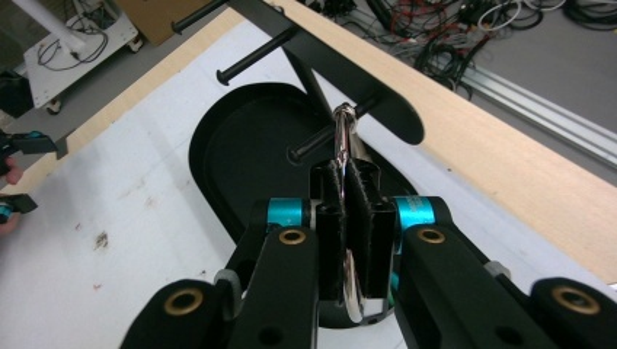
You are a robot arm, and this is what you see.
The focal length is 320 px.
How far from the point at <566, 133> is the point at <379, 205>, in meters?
approx 1.080 m

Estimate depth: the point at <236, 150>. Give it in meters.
Estimated at 0.377 m.

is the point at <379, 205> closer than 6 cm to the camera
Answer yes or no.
No.

